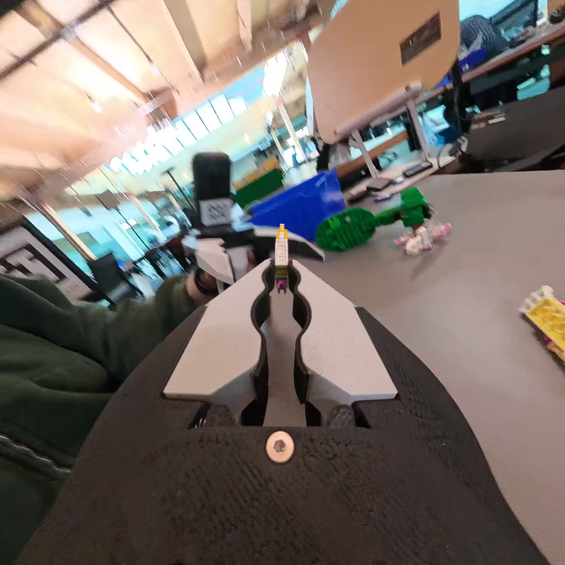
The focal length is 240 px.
The segment joining the spot at (2, 15) and the grey table at pixel (458, 321) has a length of 108 in.
Looking at the blue bin at pixel (299, 208) and the grey table at pixel (458, 321), what sits nearer the lens is the grey table.
Between the spot at (160, 101) and the spot at (546, 424), the object deeper in the scene is the spot at (160, 101).
